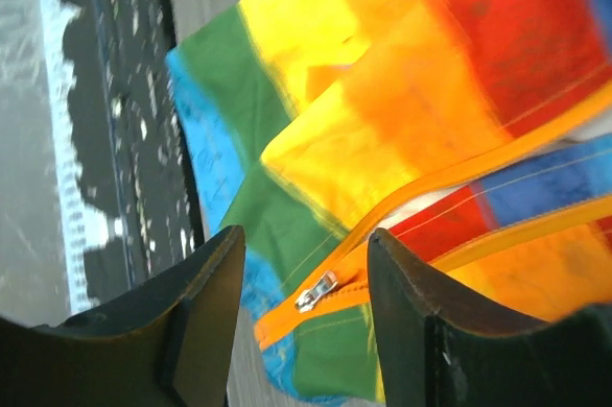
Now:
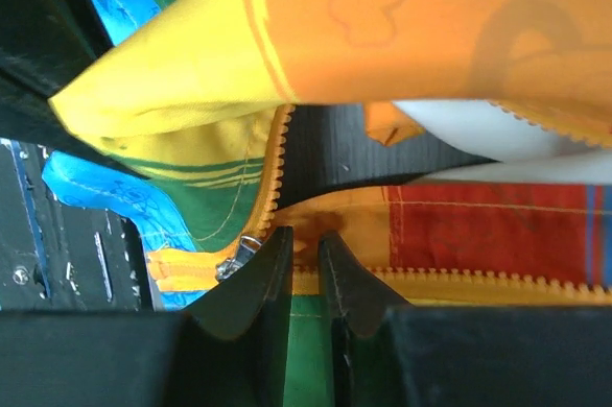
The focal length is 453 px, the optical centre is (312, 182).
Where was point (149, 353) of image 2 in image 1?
on the gripper
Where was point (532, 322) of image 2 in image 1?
on the gripper
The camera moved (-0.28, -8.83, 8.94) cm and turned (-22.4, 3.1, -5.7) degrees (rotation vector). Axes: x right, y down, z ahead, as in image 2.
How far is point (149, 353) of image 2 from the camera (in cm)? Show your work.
In image 1: it moves with the camera, so can't triangulate
Depth by eye ≈ 3.4 cm
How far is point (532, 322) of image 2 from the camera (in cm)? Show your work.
In image 1: it moves with the camera, so can't triangulate
Depth by eye ≈ 3.4 cm
